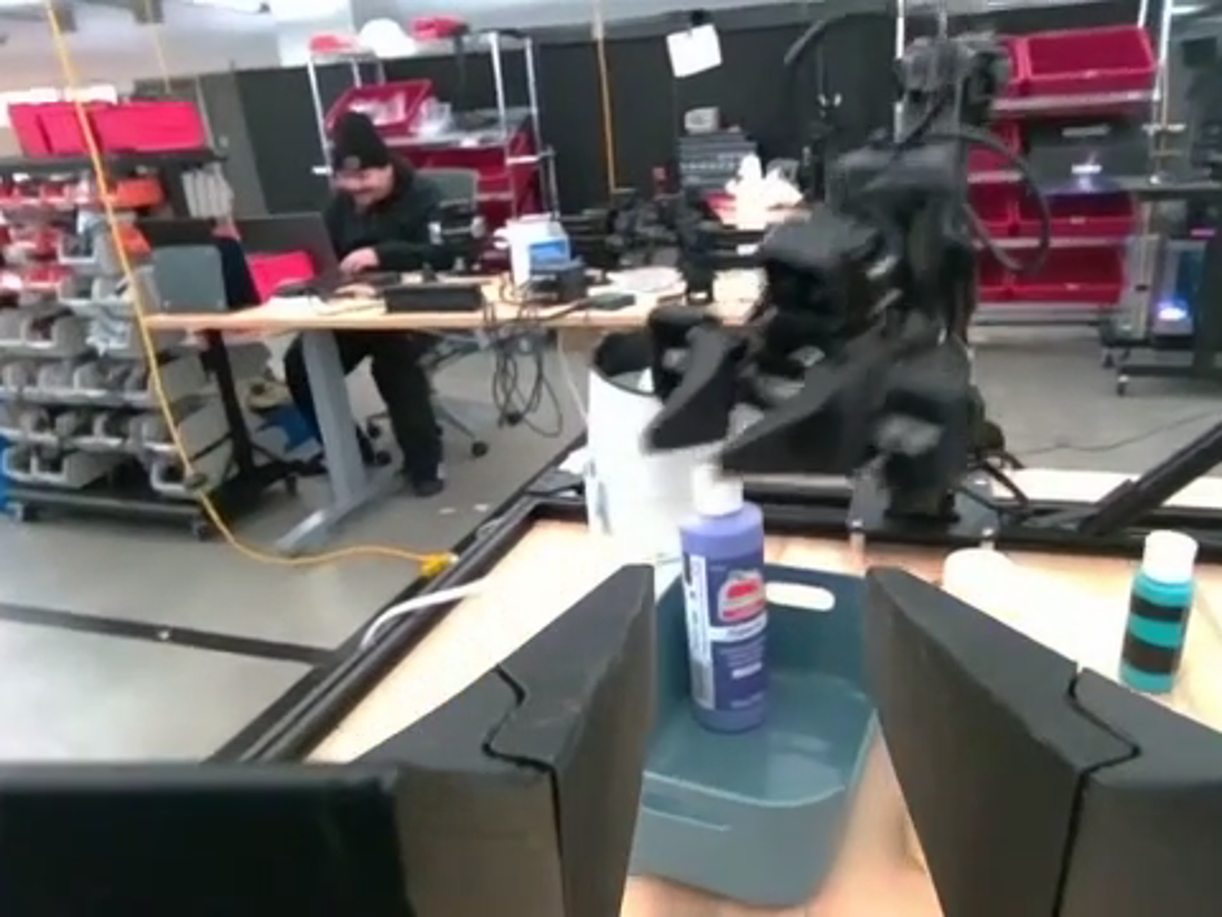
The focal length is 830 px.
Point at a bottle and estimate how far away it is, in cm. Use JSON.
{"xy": [724, 587], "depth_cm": 47.2}
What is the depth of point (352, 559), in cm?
264.2
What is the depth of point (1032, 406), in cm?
370.4
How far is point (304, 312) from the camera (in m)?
2.363
